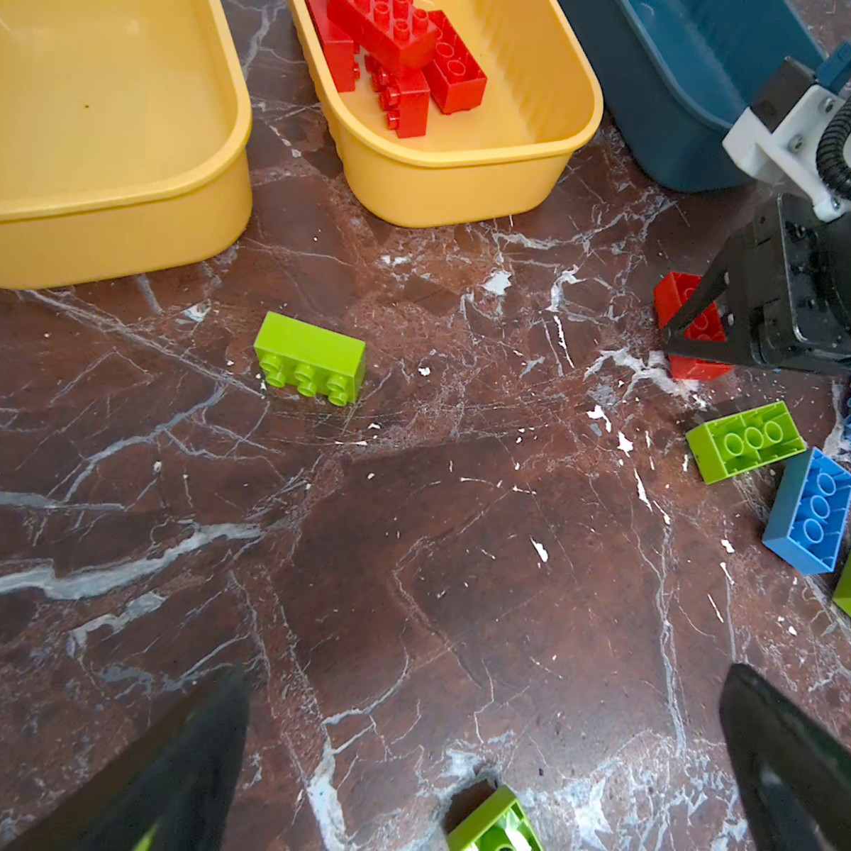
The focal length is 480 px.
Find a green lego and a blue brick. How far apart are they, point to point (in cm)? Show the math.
Green lego: pixel (313, 359), depth ≈ 22.9 cm
Blue brick: pixel (805, 530), depth ≈ 27.5 cm
Offset across the image ≈ 28.0 cm
Depth offset = 27.5 - 22.9 = 4.6 cm
Distance = sqrt(offset across the image^2 + depth offset^2) = sqrt(28.0^2 + 4.6^2) = 28.4 cm
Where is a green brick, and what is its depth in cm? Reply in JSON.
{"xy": [743, 441], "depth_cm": 28.7}
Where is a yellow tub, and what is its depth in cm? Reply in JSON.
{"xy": [34, 131], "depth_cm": 26.1}
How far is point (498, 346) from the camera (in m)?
0.293
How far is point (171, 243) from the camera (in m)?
0.235
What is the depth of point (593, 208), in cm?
35.1
